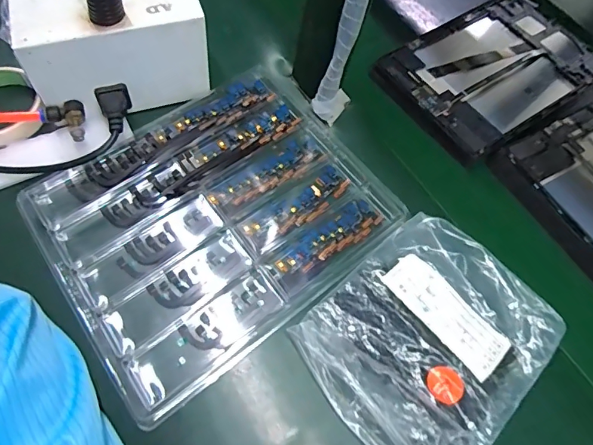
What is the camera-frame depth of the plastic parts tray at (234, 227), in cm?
37.8
